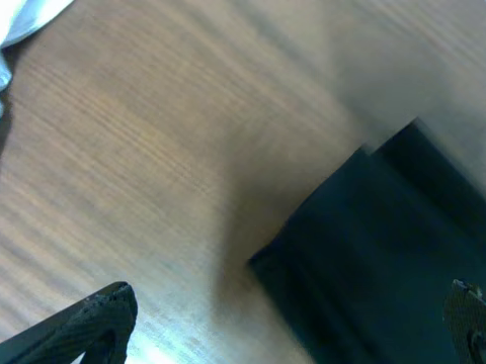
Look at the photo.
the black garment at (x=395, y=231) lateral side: right
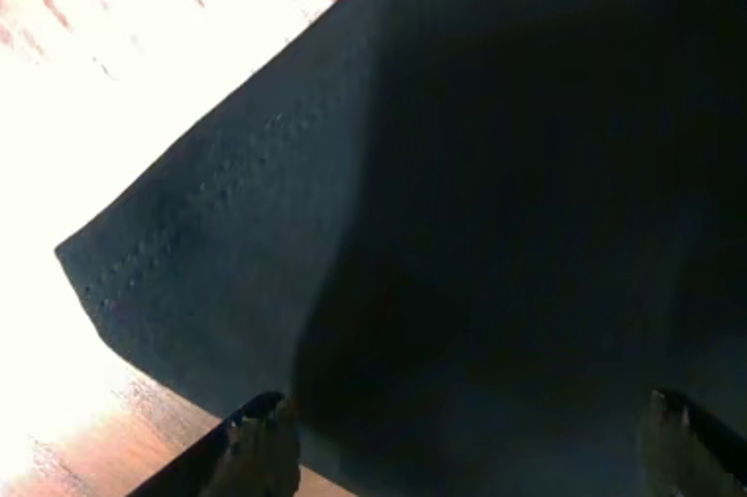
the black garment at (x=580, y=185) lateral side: right
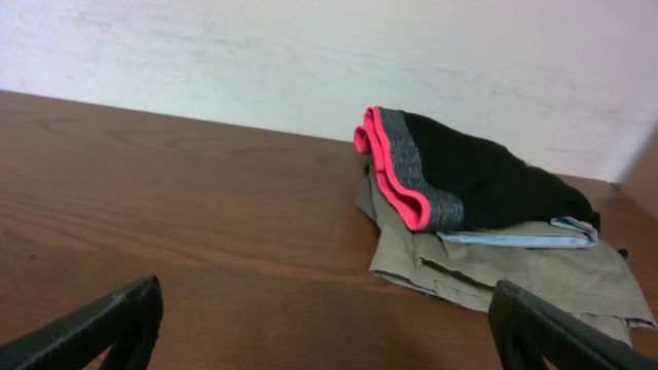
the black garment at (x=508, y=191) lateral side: right
